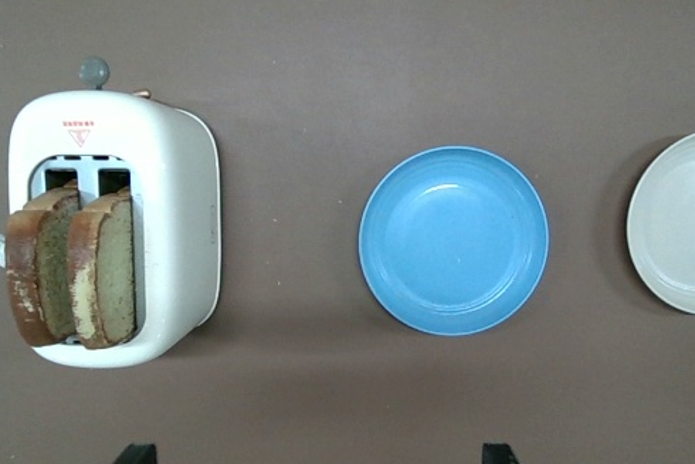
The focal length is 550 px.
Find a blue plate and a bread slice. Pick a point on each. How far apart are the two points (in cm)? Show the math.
Blue plate: at (454, 241), depth ≈ 59.3 cm
Bread slice: at (101, 241), depth ≈ 37.6 cm
Difference in the image plane ≈ 28.1 cm
Depth difference = 59.3 - 37.6 = 21.7 cm
Distance = √(difference in the image plane² + depth difference²) = √(28.1² + 21.7²) = 35.5 cm
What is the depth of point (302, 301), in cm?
60.4
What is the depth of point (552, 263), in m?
0.601
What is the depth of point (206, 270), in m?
0.531
